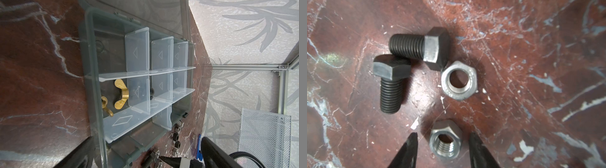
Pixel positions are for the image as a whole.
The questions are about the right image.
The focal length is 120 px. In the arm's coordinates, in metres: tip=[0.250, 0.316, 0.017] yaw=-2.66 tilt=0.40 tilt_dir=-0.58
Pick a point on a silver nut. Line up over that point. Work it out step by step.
Silver nut: at (458, 80)
Spot straight below the gripper: (440, 138)
Offset right in the picture ≈ 0.013 m
Offset up in the picture ≈ 0.042 m
Picture right, in the arm's axes = (cos(yaw), sin(yaw)) = (cos(-2.66), sin(-2.66)) = (-0.886, -0.463)
Picture up, in the arm's axes = (-sin(yaw), cos(yaw)) = (0.463, -0.886)
Move = offset right × picture right + offset up × picture up = 0.013 × (-0.886, -0.463) + 0.042 × (0.463, -0.886) = (0.008, -0.043) m
Goal = tip + move = (0.250, 0.316) + (0.008, -0.043) = (0.258, 0.273) m
Distance to move = √(0.008² + (-0.043)²) = 0.044 m
Lined up already (within 0.02 m)? 0.044 ≥ 0.02, so no
